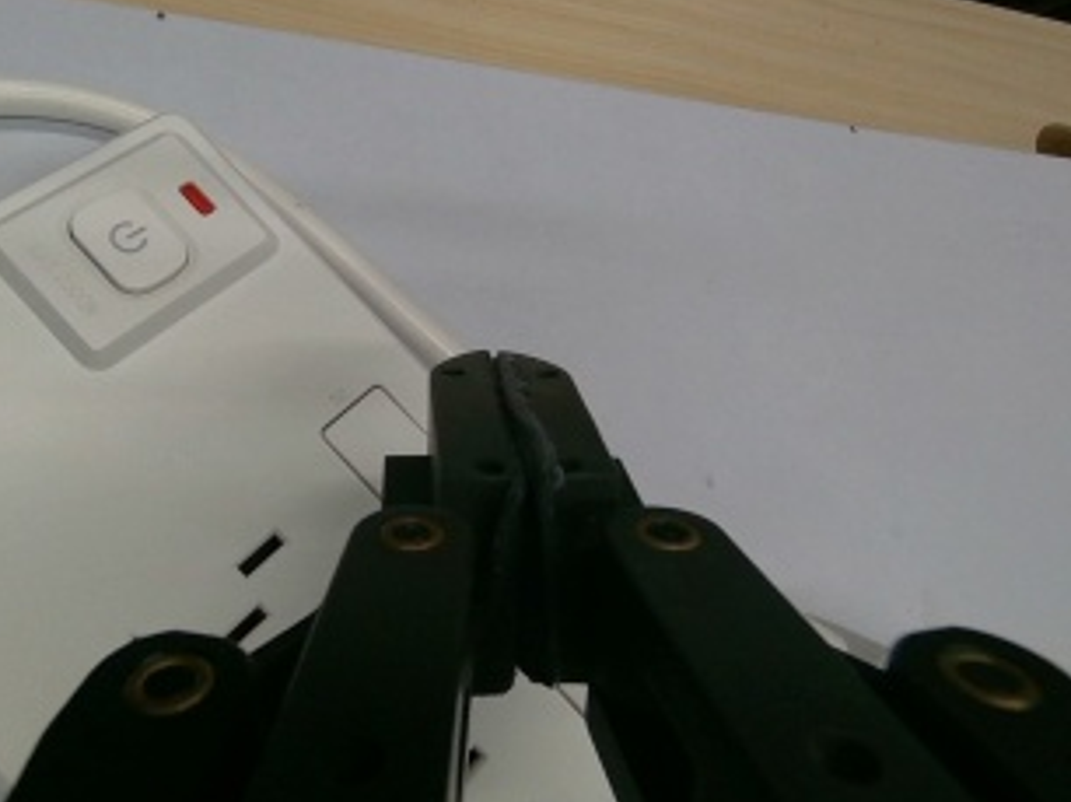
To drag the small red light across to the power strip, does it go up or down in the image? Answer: Down.
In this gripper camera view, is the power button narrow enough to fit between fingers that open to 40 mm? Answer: Yes.
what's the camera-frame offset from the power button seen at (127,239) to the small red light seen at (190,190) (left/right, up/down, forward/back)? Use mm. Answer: 8 mm right / 10 mm up / 7 mm forward.
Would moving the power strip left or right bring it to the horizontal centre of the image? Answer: Right.
